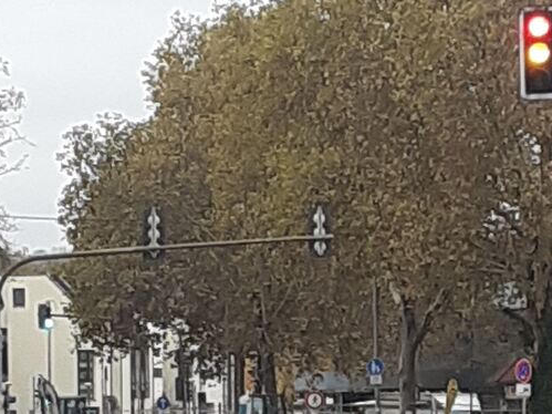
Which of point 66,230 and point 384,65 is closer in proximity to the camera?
point 384,65

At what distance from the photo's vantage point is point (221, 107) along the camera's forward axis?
5595cm

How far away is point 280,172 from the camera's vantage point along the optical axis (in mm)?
50407

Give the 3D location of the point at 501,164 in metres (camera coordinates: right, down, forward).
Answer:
(4.91, -0.93, 42.39)

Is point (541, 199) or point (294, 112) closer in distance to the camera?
point (541, 199)

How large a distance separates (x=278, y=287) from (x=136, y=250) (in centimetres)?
2350

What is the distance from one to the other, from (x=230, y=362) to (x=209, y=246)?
1379 inches

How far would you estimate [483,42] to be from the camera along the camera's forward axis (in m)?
41.3

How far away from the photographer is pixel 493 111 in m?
41.8

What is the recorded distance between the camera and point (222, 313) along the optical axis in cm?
6374

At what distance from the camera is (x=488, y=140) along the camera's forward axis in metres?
41.8

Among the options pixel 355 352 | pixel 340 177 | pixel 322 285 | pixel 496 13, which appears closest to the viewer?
pixel 496 13

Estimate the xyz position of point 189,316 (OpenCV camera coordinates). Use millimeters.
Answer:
(-2893, 3653, 65405)

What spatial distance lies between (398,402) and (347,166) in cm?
1824

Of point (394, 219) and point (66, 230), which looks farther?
point (66, 230)

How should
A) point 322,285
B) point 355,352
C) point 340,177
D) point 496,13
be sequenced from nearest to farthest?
point 496,13 → point 340,177 → point 322,285 → point 355,352

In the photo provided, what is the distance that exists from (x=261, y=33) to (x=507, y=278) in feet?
35.0

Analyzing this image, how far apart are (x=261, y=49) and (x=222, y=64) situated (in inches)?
235

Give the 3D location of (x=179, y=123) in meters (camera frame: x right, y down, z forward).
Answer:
(-3.14, -2.73, 63.72)

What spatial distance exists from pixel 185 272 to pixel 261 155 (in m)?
11.3

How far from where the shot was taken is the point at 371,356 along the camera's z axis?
69784mm

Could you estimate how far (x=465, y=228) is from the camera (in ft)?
140

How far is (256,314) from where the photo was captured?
6176 centimetres
